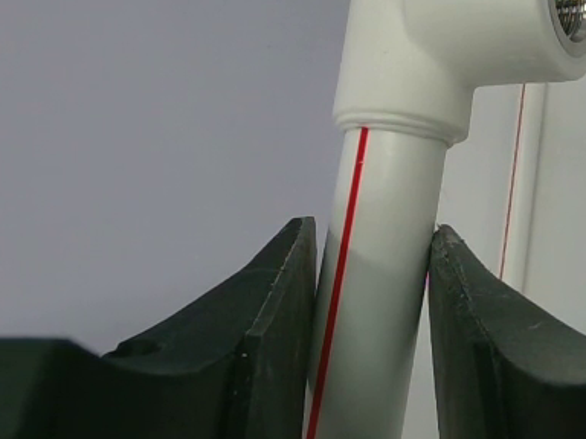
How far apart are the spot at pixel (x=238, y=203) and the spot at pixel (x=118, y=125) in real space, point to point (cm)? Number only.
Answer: 15.0
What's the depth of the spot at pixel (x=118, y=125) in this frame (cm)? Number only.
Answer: 53.4
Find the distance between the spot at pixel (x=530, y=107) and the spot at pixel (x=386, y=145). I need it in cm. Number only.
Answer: 44.8
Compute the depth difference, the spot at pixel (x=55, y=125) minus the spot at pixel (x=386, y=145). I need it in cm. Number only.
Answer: 37.4
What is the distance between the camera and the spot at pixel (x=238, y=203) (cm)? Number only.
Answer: 62.9
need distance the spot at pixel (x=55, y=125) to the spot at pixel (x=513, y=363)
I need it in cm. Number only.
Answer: 50.3
